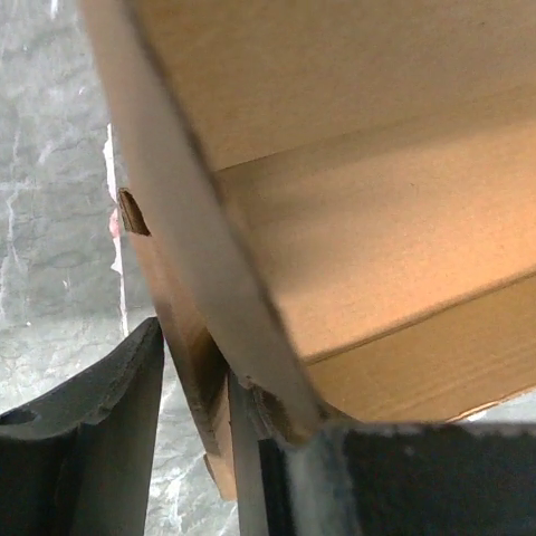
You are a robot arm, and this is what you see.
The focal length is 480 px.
How far ahead, along the approach direction, is the box near <409, 178> from the gripper fingers? Give it in centimeters. Answer in a sentence.
=> The approach-axis offset between the TCP and the box near <409, 178> is 6.0 cm.
Operator check: the box near <409, 178> left or right of TCP? Answer in a sentence.
=> In the photo, the box near <409, 178> is found to the right of the gripper.
